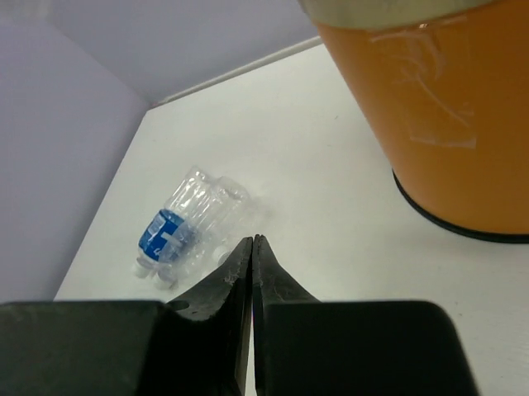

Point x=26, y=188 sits 74.1 centimeters from the camera.
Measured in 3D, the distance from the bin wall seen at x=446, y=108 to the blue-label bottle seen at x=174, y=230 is 42.8 centimeters.
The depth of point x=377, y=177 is 39.9 centimeters.
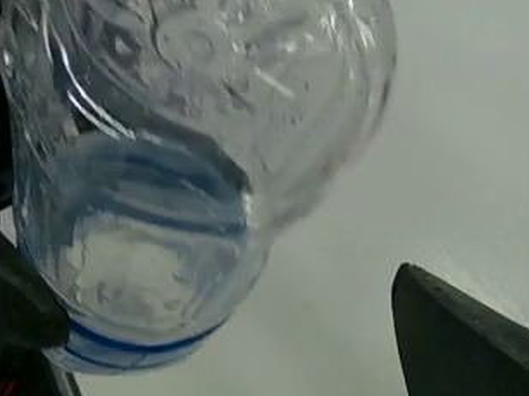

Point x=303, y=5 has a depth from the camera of 11.5 centimeters.
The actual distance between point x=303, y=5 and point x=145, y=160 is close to 3.8 centimeters.
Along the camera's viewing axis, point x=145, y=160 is 11.8 centimeters out.
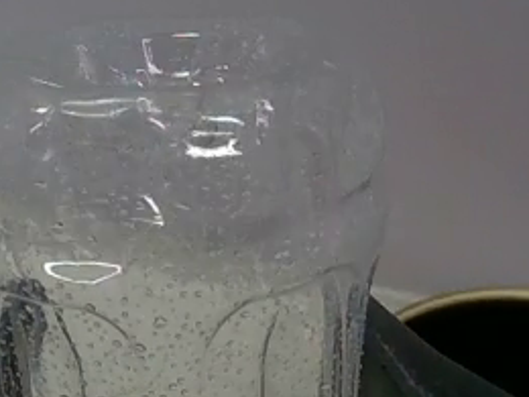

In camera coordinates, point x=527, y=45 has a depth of 52.1 centimeters.
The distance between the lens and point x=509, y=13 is 50.8 centimeters.
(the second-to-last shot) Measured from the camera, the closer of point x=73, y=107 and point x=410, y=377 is point x=73, y=107.
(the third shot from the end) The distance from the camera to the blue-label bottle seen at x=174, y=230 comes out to 51.6 centimeters.
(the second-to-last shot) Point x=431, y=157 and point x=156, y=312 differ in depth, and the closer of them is point x=156, y=312.
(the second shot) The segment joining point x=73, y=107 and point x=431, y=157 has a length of 40.3 centimeters.
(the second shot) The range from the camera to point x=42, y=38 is 11.2 centimeters.
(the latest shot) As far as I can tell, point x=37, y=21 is 56.9 centimeters from the camera.
